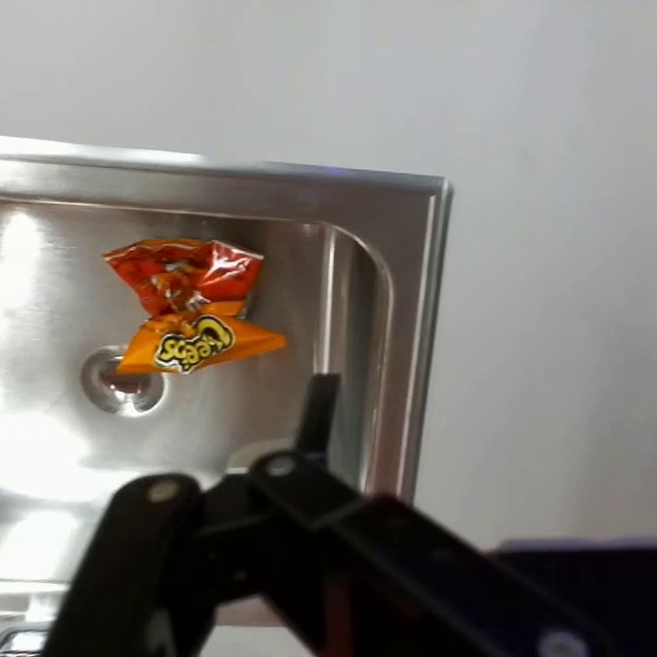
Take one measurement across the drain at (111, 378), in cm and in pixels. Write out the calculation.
Physical size ≈ 6.7 cm
Edge pixels: (85, 361), (153, 407)
Size in pixels = √((153 − 85)² + (407 − 361)²) = 82 px
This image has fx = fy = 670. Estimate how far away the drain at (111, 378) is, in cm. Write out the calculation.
Distance = focal length × physical size / size in pixels = 670 × 6.7 / 82 = 54.7 cm
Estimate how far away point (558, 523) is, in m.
0.513
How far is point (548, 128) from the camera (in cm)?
39.7
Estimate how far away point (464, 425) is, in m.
0.474
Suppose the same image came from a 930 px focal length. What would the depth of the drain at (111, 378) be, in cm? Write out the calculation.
Distance = focal length × physical size / size in pixels = 930 × 6.7 / 82 = 76.0 cm
